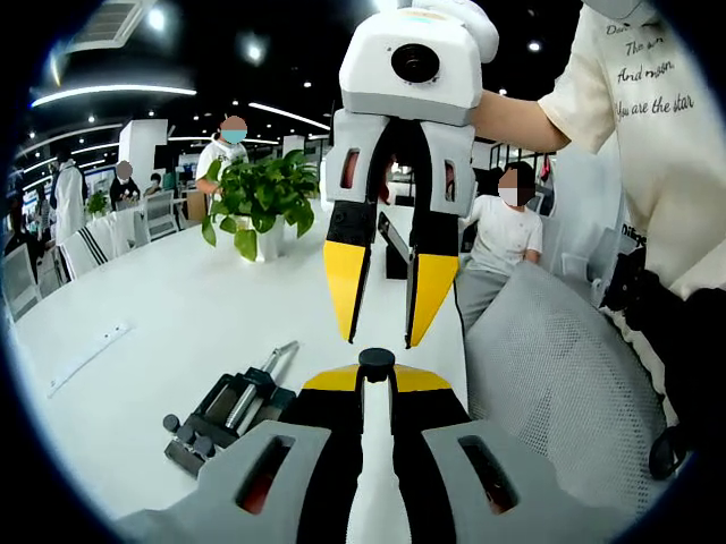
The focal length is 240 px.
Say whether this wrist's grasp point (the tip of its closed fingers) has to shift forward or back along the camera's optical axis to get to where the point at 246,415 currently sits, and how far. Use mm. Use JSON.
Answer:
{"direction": "forward", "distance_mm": 69}

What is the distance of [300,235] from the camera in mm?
615

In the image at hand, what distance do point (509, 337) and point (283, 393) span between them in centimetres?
28.5

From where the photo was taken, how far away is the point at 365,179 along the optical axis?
11.8 centimetres

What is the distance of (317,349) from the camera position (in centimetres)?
32.9

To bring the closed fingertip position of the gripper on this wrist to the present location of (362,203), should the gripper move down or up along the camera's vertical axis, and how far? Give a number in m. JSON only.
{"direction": "up", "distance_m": 0.089}

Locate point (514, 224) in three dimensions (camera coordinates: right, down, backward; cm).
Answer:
(80.0, -22.5, -116.6)

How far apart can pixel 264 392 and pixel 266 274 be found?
1.221ft

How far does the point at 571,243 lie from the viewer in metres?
1.582

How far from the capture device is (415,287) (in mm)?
111

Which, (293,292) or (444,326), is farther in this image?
(293,292)

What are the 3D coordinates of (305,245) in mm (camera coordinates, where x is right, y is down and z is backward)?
(-214, -64, -761)

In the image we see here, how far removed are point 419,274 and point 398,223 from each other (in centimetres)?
103.3

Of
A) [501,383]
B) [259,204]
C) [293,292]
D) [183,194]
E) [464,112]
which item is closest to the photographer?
[464,112]

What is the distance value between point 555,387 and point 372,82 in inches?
11.57

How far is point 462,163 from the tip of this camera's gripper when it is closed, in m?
0.124

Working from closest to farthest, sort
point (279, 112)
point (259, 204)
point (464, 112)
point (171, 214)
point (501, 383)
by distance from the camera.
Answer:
point (464, 112) → point (501, 383) → point (259, 204) → point (171, 214) → point (279, 112)

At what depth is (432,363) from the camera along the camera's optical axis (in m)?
0.315

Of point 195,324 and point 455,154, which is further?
point 195,324

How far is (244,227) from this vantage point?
21.05 inches

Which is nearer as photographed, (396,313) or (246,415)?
(246,415)

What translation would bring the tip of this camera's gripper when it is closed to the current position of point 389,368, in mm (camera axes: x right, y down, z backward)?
(5, -7, 4)

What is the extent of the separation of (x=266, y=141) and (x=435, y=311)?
18.681ft

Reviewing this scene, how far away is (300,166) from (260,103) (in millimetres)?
4773

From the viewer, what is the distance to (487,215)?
125.5 centimetres

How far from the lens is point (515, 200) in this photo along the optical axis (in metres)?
1.155

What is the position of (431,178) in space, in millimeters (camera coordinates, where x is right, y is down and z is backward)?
(32, -46, -118)
